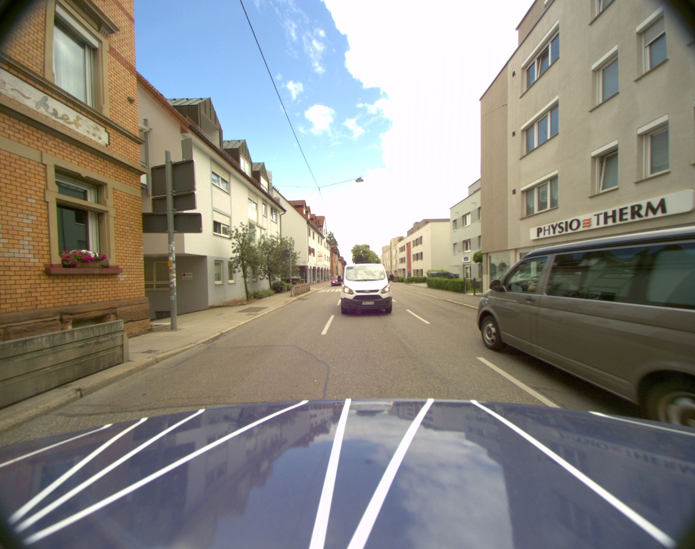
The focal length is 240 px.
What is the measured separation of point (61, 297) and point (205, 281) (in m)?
8.43

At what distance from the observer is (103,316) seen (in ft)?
18.6

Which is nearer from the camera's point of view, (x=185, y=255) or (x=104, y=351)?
(x=104, y=351)

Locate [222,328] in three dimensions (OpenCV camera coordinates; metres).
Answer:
(-4.19, 1.71, 8.13)

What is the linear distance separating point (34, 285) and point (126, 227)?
235 centimetres

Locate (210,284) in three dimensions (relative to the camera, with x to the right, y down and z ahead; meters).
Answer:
(-7.58, 0.41, 13.37)

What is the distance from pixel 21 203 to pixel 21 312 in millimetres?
1922

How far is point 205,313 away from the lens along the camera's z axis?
12136 millimetres

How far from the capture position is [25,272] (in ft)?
14.4

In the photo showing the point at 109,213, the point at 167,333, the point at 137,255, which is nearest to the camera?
the point at 109,213

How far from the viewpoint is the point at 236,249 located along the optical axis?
53.7ft

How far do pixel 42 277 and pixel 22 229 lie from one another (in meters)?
0.89

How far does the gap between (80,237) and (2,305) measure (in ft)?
8.99

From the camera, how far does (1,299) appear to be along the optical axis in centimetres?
407

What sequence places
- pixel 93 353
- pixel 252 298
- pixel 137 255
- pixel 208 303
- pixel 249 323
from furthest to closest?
pixel 252 298 → pixel 208 303 → pixel 249 323 → pixel 137 255 → pixel 93 353

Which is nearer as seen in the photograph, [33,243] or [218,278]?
[33,243]

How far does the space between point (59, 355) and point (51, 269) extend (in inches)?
98.6

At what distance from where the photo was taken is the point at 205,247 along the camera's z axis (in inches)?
512

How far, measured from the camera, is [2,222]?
410 cm

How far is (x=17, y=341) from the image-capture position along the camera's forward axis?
4.21m

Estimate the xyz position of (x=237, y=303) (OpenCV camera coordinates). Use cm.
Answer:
(-694, 160, 1515)

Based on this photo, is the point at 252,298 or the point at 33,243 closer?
the point at 33,243

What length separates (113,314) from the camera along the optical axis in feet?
19.3
